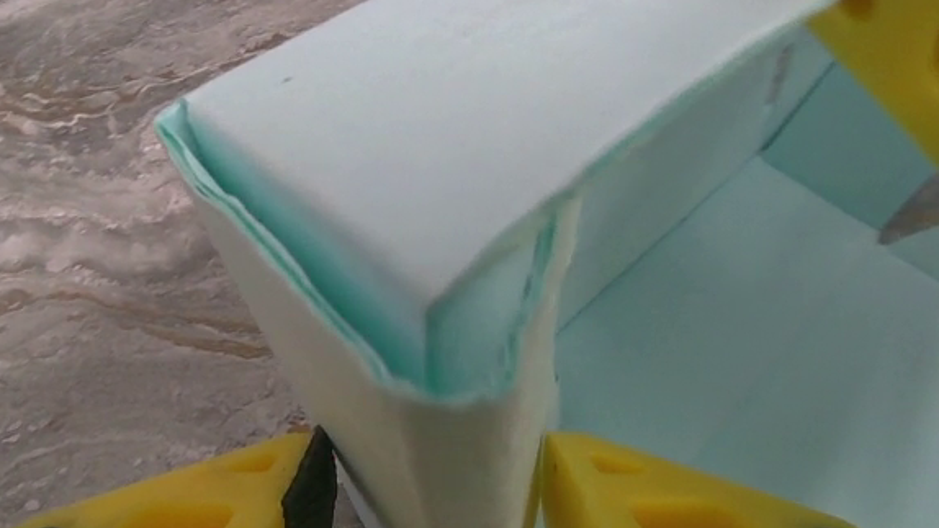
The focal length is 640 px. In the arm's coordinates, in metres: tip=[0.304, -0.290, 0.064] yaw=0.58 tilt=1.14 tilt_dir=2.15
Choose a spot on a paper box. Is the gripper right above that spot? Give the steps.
Paper box: at (570, 183)
Going straight down, the gripper lands at: (432, 467)
Gap right in the image: about 0.012 m
Gap up in the image: about 0.006 m
Image right, in the arm's axes = (cos(yaw), sin(yaw)) = (cos(0.58), sin(0.58)) = (0.836, 0.548)
Image up, in the arm's axes = (-sin(yaw), cos(yaw)) = (-0.548, 0.836)
Move = gap right * image right + gap up * image up = 0.012 * (0.836, 0.548) + 0.006 * (-0.548, 0.836) = (0.007, 0.012) m
Goal = tip + move = (0.304, -0.290) + (0.007, 0.012) = (0.311, -0.278) m
Length of the move = sqrt(0.007^2 + 0.012^2) = 0.014 m
Lined up (within 0.02 m)? 0.014 < 0.02, so yes
